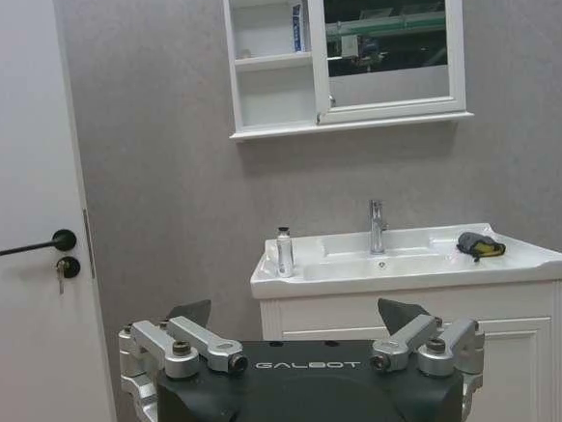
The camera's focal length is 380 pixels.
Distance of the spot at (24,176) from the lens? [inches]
34.3 inches
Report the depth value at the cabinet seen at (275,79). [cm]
135.9 centimeters
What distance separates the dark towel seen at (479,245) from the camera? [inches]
46.0 inches
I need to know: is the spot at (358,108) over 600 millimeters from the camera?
yes
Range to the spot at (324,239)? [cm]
137.7 centimeters
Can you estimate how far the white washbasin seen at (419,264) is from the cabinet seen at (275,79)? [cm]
80.4 centimeters
